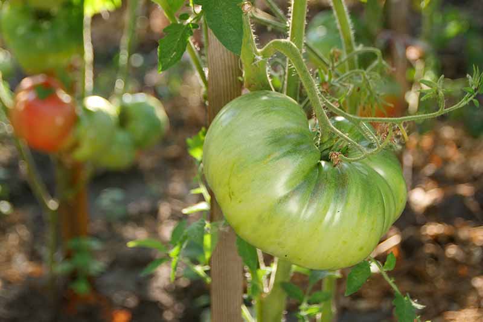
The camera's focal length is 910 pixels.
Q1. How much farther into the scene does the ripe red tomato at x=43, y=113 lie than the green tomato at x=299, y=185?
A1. Close to 41.0 centimetres.

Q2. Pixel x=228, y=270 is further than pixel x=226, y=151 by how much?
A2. Around 11.6 centimetres, I think.

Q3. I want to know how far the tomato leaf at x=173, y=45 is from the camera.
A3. 50.4 centimetres, roughly.

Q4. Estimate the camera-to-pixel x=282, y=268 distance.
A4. Roughly 60.5 centimetres from the viewpoint.

